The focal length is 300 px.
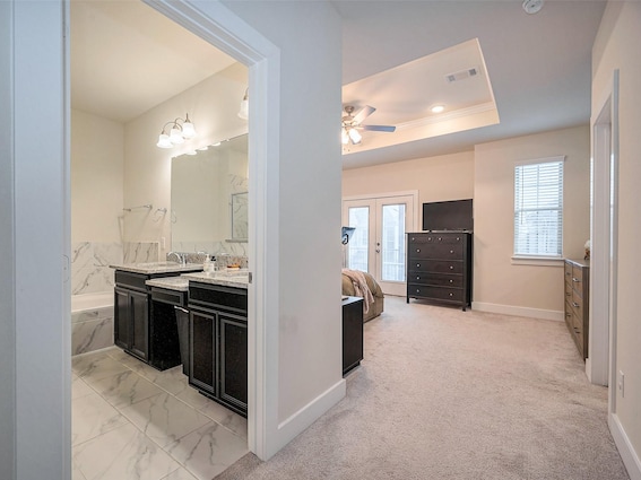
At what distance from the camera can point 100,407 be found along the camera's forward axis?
7.00ft

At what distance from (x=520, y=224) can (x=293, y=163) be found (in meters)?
4.11

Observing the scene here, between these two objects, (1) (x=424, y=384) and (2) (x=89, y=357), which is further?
(2) (x=89, y=357)

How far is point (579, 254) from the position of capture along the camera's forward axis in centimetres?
395

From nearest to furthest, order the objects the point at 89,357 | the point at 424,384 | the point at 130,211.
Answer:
the point at 424,384 < the point at 89,357 < the point at 130,211

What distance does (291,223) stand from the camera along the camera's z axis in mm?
1721

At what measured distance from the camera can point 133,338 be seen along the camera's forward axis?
112 inches

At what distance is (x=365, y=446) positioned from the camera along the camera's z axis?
164cm

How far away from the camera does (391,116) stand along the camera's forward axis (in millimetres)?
4517

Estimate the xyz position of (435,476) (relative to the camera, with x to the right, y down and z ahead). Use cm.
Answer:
(56, 114, 144)

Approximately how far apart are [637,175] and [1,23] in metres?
2.41

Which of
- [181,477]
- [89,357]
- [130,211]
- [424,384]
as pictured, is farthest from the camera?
[130,211]

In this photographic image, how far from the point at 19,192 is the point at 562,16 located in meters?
3.19

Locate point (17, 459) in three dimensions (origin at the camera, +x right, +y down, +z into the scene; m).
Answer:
(-0.76, 0.55, 0.79)

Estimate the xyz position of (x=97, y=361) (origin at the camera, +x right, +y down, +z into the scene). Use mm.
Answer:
(-2099, 1153, 2911)

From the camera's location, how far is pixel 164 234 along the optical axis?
368 cm

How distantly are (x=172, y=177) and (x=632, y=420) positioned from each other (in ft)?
13.9

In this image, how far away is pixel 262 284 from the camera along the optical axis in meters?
1.56

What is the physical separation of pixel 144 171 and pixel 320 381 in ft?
11.8

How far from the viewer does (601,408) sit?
77.0 inches

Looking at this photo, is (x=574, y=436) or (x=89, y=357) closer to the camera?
(x=574, y=436)

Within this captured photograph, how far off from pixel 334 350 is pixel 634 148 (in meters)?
2.00

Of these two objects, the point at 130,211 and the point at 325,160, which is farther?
the point at 130,211
